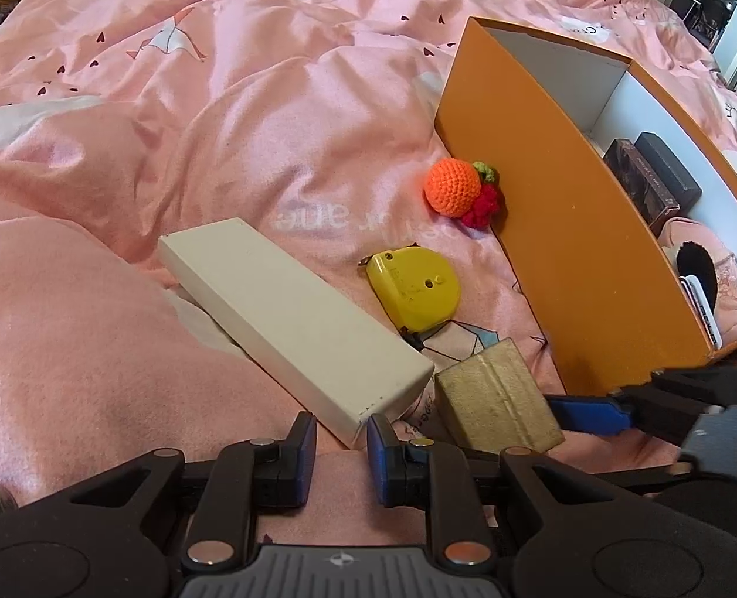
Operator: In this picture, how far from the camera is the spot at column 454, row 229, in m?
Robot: 0.303 meters
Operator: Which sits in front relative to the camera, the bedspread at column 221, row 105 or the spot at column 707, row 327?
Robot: The spot at column 707, row 327
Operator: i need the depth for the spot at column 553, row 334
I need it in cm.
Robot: 26.5 centimeters
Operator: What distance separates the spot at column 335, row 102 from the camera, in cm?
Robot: 32.3 centimeters
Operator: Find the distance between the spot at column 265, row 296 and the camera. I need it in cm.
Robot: 20.9 centimeters
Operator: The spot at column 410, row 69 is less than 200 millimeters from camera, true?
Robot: No
